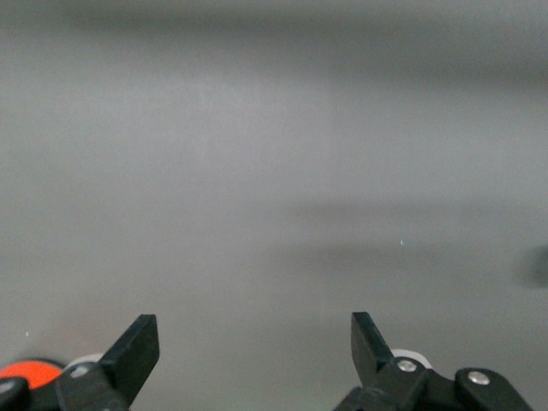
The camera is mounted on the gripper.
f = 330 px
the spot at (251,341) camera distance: 63 centimetres
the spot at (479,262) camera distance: 59 centimetres
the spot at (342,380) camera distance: 65 centimetres
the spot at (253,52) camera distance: 52 centimetres
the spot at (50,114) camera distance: 55 centimetres
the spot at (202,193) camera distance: 57 centimetres
